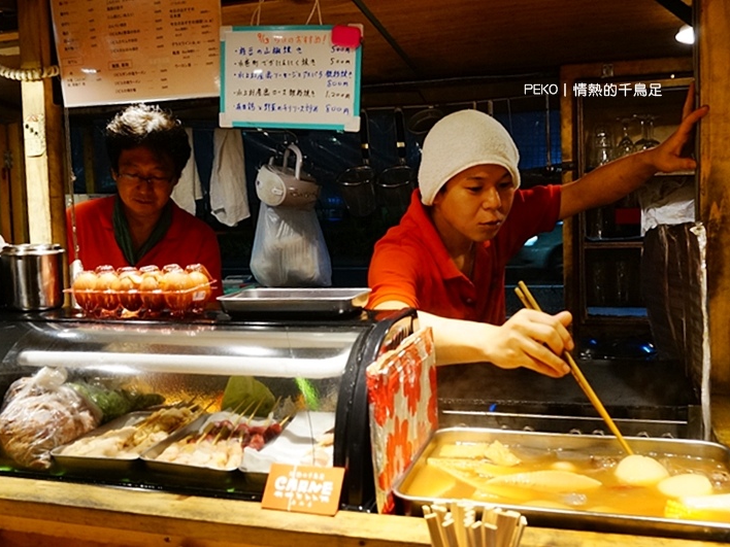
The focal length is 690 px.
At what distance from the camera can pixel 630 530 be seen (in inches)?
56.0

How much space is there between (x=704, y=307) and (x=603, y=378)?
500mm

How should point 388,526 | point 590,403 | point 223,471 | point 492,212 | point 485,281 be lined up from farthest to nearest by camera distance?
point 485,281 > point 492,212 > point 590,403 > point 223,471 > point 388,526

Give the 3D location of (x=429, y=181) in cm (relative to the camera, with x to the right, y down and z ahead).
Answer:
(27, -38, 286)

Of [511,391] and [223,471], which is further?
[511,391]

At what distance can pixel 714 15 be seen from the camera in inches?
85.6

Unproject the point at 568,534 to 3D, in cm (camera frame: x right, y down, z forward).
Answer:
(42, 54, 143)

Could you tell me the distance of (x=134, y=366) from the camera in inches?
79.2

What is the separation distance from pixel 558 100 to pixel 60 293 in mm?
3465

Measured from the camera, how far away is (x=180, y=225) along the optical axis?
11.2ft

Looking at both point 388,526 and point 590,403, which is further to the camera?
point 590,403

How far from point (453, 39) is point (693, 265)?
2023 millimetres

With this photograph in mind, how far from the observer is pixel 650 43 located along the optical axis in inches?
160

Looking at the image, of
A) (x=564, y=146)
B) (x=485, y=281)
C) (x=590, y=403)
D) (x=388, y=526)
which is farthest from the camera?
(x=564, y=146)

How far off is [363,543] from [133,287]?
121 centimetres

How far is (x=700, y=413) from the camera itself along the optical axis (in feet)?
7.02

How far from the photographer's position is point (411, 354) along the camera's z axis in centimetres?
187

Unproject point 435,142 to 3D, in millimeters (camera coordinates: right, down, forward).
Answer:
(288, -535, 2829)

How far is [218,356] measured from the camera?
1933mm

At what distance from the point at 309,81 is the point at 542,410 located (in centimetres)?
142

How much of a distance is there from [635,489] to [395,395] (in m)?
0.63

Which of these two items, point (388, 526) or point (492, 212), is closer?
point (388, 526)

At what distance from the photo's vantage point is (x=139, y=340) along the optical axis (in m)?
2.03
